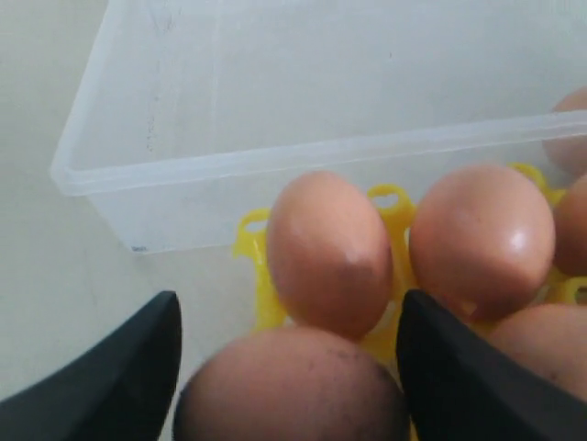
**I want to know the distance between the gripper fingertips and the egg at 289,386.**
32 mm.

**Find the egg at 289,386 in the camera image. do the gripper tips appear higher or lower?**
Higher.

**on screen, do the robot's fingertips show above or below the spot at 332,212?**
Below.

